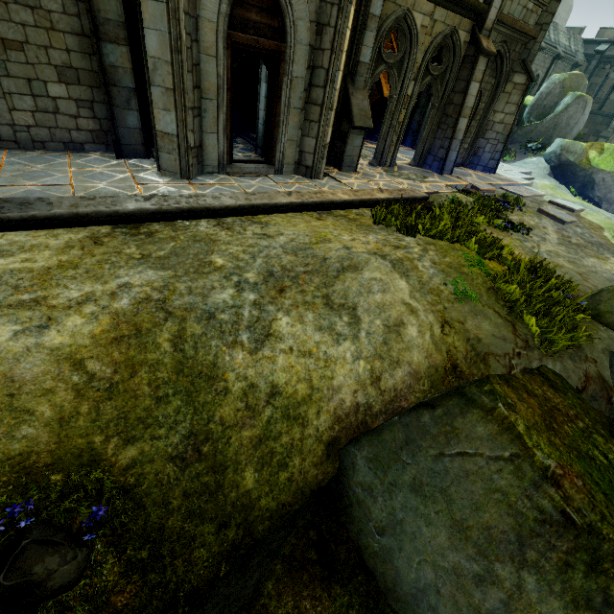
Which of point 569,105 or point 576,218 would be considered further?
point 569,105

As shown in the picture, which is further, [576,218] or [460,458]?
[576,218]

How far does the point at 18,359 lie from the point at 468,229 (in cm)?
839

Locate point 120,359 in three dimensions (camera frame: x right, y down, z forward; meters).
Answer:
(-2.08, 0.58, 3.42)

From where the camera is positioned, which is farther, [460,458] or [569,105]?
[569,105]

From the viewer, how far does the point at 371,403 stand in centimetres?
393

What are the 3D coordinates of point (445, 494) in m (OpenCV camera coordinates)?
(1.23, 1.66, 2.72)

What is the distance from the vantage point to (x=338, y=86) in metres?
7.92

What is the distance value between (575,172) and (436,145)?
1179 centimetres

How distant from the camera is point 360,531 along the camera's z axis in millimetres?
3293

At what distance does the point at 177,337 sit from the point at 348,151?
852 centimetres

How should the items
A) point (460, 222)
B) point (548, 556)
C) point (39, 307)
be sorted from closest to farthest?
point (548, 556) < point (39, 307) < point (460, 222)

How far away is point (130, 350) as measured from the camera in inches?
137

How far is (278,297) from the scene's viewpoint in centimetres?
434

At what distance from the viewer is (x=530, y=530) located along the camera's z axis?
91.5 inches

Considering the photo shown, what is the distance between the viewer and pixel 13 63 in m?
6.33

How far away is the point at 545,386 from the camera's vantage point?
11.3ft

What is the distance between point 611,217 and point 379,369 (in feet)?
50.2

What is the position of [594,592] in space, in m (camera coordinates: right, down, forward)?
(1.92, 1.91, 2.06)

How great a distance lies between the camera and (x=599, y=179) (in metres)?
17.3

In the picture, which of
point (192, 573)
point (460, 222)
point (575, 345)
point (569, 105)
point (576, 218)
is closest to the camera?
point (192, 573)

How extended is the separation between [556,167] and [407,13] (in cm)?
1526

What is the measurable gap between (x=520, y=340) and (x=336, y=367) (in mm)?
2816
